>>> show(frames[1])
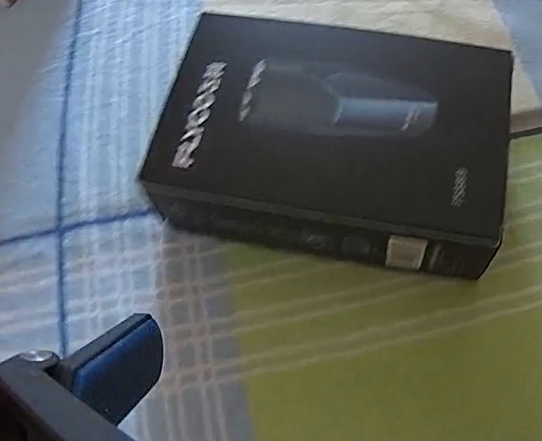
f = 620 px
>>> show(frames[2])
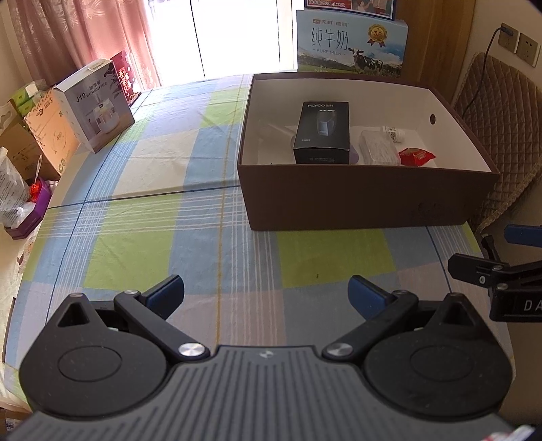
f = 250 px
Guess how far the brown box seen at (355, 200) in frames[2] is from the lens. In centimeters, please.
27.7
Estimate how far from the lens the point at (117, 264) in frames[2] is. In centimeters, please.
31.8
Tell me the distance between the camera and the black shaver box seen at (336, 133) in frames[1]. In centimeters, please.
20.6
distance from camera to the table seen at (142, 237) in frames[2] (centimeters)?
34.4
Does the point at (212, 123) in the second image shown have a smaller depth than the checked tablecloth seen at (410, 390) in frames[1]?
no
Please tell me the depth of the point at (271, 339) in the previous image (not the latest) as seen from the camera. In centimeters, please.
22.5
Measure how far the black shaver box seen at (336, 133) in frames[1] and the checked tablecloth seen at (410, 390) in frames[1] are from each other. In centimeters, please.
9.3
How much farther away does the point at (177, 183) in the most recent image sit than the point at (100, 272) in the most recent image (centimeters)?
9.5
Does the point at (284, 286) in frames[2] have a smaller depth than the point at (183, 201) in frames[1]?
no
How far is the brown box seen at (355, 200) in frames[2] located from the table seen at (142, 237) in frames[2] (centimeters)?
29.8
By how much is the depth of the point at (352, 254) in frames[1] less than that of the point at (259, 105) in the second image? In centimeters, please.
21.6
